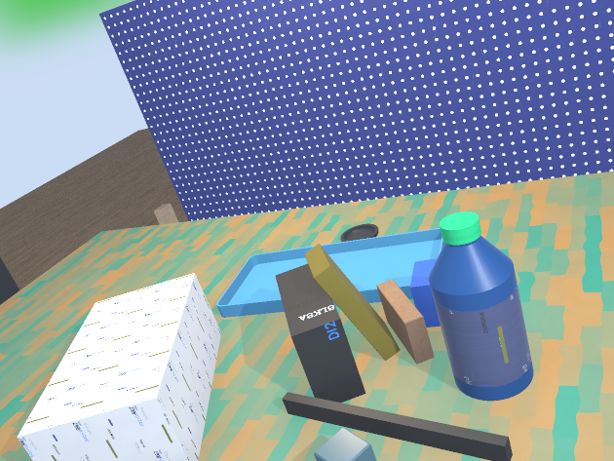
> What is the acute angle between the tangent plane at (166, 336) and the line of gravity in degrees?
90
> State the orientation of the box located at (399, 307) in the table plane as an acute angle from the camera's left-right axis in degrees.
77
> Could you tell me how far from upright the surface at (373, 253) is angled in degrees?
89
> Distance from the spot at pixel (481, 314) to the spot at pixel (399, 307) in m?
0.122
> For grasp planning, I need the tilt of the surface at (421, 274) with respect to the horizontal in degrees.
0
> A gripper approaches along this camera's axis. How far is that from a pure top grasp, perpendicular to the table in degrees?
67
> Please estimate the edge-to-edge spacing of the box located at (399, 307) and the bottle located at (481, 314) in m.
0.027
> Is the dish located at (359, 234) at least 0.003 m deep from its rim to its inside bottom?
Yes
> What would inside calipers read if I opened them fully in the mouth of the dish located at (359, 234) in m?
0.046
